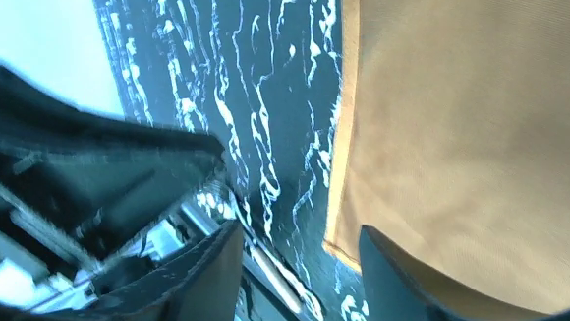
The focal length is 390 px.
> In this wrist-cam shot, is the cloth seen at column 473, row 155 right of the fingers?
yes
> How far ahead of your fingertips is the cloth seen at column 473, row 155, counting only the way the gripper faces?
1.5 inches
